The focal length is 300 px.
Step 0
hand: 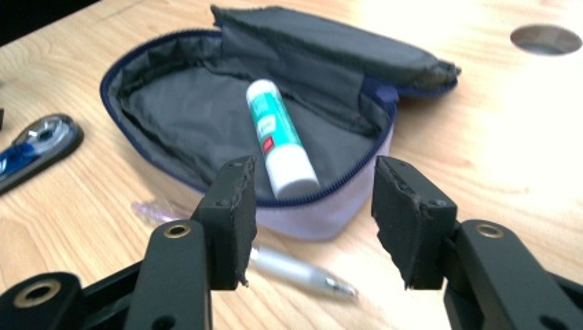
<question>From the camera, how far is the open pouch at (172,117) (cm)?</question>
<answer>23.6 cm</answer>
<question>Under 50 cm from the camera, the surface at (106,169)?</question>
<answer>yes</answer>
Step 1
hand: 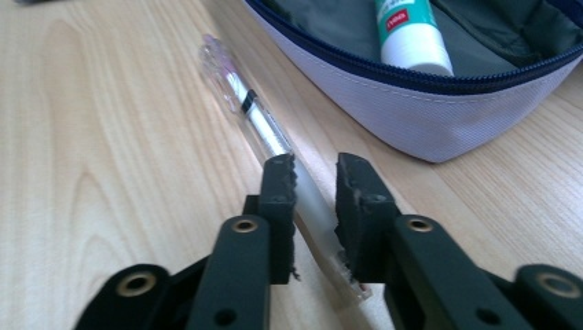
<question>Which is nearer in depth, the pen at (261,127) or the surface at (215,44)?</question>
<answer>the pen at (261,127)</answer>
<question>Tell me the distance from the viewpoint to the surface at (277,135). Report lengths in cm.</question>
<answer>12.9 cm</answer>
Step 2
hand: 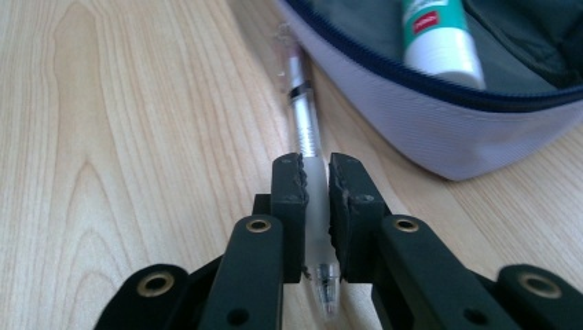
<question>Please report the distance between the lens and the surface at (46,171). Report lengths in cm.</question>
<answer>12.1 cm</answer>
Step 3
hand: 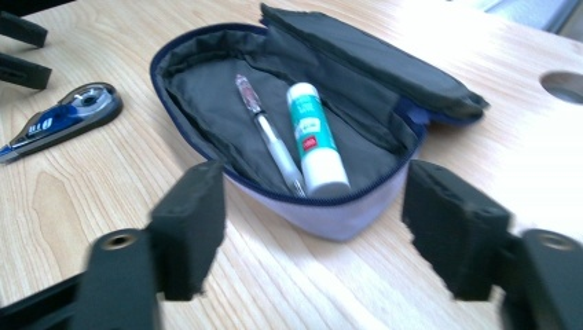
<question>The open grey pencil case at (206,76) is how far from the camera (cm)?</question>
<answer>27.4 cm</answer>
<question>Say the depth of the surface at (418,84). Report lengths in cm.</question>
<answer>19.2 cm</answer>
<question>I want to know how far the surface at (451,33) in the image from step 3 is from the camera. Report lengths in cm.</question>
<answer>33.1 cm</answer>
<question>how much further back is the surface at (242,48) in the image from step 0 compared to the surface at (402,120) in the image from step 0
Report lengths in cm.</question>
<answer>4.0 cm</answer>
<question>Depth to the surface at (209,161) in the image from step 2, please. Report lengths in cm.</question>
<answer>12.3 cm</answer>
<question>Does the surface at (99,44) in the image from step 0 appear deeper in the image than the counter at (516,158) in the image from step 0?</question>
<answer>yes</answer>
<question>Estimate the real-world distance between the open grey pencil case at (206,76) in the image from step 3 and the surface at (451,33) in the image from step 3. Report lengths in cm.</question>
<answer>27.1 cm</answer>
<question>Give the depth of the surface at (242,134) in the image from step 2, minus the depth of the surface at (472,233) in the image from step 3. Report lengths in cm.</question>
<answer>6.2 cm</answer>
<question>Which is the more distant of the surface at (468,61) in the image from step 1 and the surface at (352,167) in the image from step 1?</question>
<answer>the surface at (468,61) in the image from step 1</answer>
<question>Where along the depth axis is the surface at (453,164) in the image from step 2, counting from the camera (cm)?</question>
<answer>10.8 cm</answer>
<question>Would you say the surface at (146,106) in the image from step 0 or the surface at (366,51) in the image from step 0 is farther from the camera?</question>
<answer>the surface at (146,106) in the image from step 0</answer>
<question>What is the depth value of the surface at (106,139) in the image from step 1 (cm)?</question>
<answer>13.6 cm</answer>
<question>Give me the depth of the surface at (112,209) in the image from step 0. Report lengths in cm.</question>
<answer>20.5 cm</answer>
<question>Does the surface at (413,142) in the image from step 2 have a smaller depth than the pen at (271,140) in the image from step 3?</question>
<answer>yes</answer>
